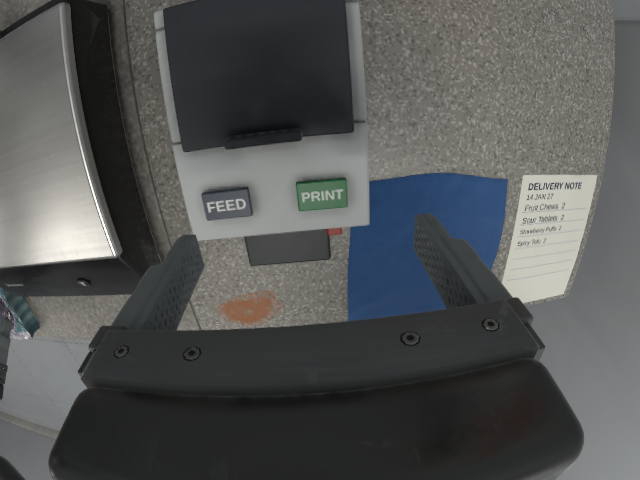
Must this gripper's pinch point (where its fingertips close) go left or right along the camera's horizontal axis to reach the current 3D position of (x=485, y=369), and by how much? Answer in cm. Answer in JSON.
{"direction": "right", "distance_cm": 4.2}

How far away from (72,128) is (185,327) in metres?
0.316

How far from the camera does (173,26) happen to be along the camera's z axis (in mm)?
167

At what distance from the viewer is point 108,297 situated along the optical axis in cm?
40.2

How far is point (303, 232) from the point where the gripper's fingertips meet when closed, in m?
0.135

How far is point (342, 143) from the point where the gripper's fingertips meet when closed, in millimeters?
90

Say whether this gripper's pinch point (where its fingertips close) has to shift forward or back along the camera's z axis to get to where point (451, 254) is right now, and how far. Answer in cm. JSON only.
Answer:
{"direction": "back", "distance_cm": 4.1}

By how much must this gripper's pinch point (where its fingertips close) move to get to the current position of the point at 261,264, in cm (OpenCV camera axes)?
(-5.0, 2.3, 14.9)

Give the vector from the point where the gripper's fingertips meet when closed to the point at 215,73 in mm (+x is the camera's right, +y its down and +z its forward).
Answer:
(-61, -109, 22)

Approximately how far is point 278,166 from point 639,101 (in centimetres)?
100.1

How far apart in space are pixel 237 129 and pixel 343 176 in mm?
81

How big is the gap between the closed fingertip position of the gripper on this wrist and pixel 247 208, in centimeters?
8.6

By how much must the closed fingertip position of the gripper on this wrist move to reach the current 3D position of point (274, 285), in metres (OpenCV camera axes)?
(-0.049, 0.056, 0.236)

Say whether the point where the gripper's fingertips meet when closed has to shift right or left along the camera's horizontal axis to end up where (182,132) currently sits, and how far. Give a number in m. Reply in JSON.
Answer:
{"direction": "left", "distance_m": 0.087}

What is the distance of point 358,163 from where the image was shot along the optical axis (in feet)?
0.742

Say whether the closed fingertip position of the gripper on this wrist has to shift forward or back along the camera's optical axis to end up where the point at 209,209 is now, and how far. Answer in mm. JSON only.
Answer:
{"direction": "forward", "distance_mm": 67}

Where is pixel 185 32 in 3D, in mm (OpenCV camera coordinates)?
(-87, -135, 170)

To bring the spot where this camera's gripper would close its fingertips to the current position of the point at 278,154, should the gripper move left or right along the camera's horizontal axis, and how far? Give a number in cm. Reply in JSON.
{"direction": "left", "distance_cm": 2.2}

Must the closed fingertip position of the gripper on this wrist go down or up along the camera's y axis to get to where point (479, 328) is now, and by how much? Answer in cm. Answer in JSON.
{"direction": "down", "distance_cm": 2.0}

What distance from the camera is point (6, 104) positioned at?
0.576ft
